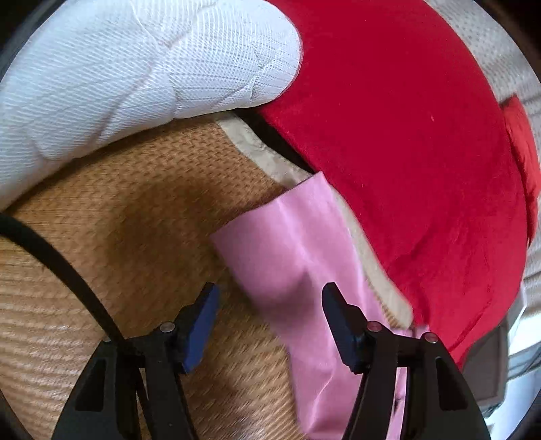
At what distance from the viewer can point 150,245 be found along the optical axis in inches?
4.01

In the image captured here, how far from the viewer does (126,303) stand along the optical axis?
0.08m

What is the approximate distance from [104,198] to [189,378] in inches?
4.40

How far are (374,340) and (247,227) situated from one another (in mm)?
93

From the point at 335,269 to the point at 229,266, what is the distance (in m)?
0.08

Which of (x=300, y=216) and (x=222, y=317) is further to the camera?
(x=300, y=216)

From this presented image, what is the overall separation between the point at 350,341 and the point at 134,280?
108 millimetres

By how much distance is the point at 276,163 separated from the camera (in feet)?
0.58

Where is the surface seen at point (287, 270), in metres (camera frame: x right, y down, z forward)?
(0.011, 0.025, 0.129)

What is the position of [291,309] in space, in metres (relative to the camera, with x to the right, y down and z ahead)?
(0.014, 0.049, 0.124)

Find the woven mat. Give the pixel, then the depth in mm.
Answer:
[118, 220], 95 mm

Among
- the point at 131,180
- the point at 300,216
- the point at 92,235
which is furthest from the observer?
the point at 300,216

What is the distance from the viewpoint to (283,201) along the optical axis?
142 mm

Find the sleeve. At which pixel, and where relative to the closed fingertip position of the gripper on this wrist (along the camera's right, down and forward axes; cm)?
[284, 244], offset (1.0, -2.7, 0.2)

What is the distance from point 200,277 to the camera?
0.11 m

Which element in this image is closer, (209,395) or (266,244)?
(209,395)

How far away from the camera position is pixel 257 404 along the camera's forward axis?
3.53 inches

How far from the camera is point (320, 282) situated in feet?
0.46

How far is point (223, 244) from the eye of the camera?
122 millimetres
